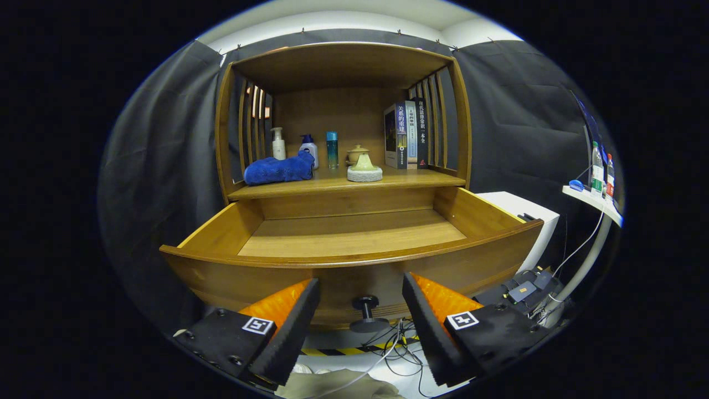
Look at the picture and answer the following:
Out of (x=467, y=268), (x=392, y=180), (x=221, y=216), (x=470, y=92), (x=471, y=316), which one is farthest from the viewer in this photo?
(x=470, y=92)

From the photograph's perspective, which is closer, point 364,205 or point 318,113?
point 364,205

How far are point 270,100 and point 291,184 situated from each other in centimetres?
47.6

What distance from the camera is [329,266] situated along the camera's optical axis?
13.6cm

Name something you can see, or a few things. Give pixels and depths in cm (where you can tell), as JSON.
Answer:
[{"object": "teal bottle", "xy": [332, 149], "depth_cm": 59.8}, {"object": "wooden drawer", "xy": [354, 238], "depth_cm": 38.5}, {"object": "white box", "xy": [509, 203], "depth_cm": 59.8}, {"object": "small lidded pot", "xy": [357, 153]}, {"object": "white pump bottle", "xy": [278, 144], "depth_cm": 55.3}, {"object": "countertop", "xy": [388, 182], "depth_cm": 37.1}]

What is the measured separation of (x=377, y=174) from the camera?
375 mm

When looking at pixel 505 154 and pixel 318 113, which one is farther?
pixel 505 154

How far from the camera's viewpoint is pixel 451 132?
924 mm

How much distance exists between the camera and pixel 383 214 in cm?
49.5

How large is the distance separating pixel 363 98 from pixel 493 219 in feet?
2.168

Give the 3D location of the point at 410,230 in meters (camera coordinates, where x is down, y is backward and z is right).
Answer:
(0.063, -0.403, 0.116)

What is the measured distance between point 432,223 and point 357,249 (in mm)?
213

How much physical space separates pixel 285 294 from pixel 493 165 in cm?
145.0

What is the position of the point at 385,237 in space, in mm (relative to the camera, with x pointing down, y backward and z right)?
(75, -382, 54)

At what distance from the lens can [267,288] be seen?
141mm

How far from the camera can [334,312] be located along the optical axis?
161 mm

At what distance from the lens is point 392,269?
14.5 cm

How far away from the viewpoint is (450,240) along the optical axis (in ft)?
1.139
